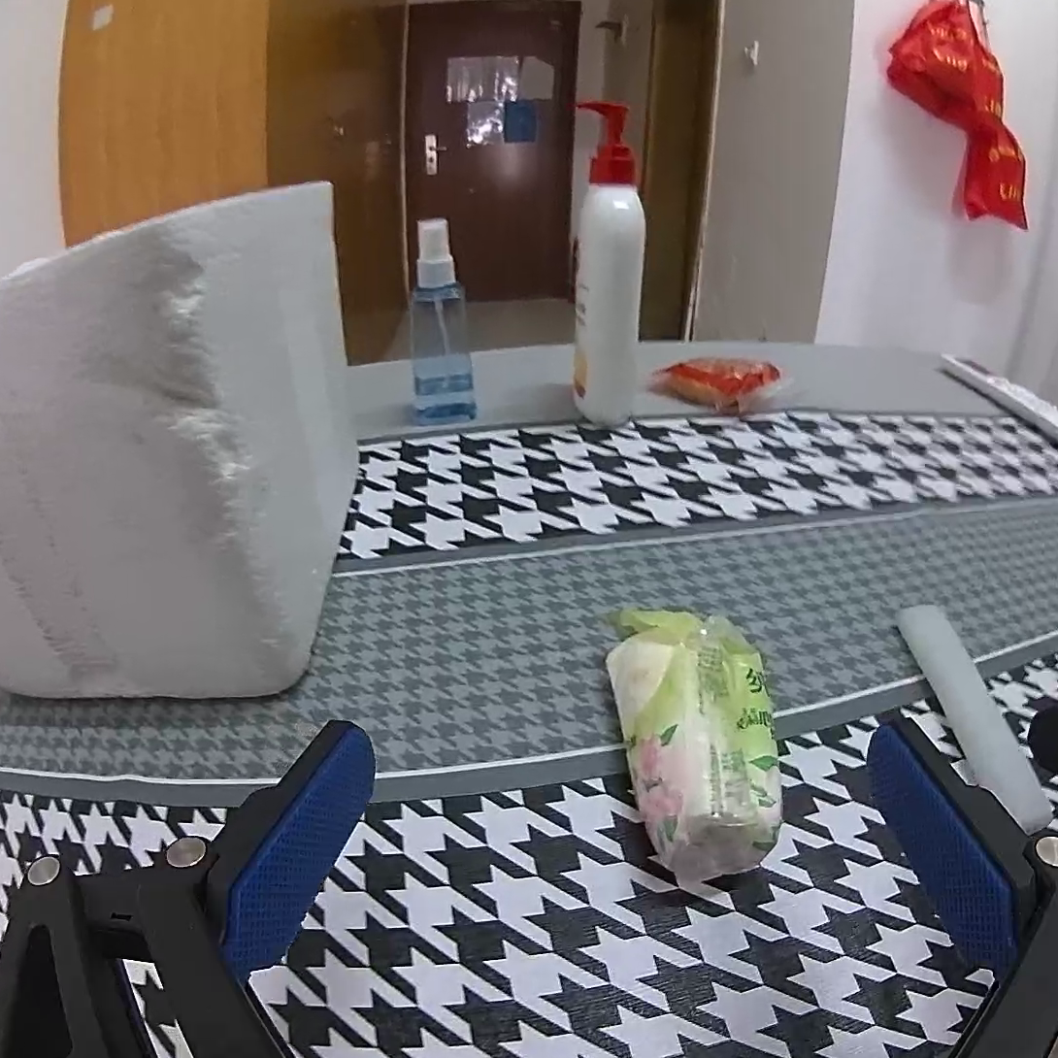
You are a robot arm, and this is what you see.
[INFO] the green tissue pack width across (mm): 43
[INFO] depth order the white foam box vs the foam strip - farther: foam strip
